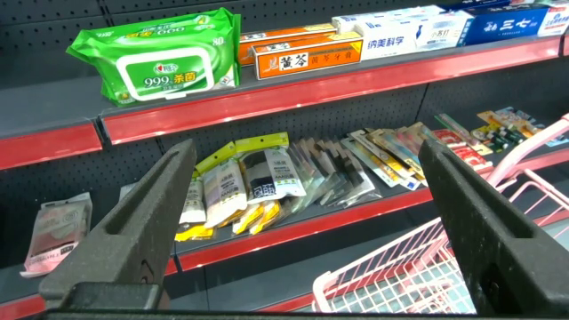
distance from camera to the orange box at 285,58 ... 459 mm
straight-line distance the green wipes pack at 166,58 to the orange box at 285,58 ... 176 mm
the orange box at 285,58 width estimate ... 48 mm
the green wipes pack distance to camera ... 375 mm
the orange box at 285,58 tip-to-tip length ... 176 mm
